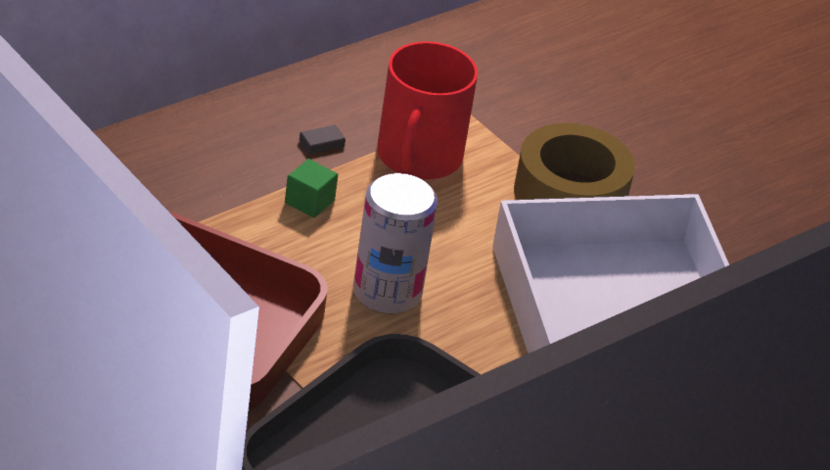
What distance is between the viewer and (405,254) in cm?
219.6

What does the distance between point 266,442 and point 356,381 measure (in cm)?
11.6

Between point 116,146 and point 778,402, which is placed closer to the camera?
point 778,402

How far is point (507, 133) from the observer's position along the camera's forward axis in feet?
8.153

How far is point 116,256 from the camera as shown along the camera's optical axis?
150.7 centimetres

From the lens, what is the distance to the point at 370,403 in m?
2.148

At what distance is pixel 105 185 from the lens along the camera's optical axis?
1.488m

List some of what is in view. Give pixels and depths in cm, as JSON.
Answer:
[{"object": "mug", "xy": [427, 110], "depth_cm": 235.2}, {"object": "block", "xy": [322, 139], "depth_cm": 242.0}]

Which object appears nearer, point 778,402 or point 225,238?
point 778,402

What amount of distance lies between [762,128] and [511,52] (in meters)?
0.282

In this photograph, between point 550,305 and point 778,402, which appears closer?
point 778,402

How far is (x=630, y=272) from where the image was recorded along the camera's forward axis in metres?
2.331

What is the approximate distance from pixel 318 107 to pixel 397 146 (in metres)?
0.129

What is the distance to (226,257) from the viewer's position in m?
2.265

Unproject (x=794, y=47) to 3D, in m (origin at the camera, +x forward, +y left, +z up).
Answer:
(2.670, -0.421, 0.208)

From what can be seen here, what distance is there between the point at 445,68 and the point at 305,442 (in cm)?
48.9

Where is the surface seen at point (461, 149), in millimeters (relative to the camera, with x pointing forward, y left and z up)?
(2412, -47, 86)

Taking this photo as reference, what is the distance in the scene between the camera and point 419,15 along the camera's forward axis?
2.931 metres
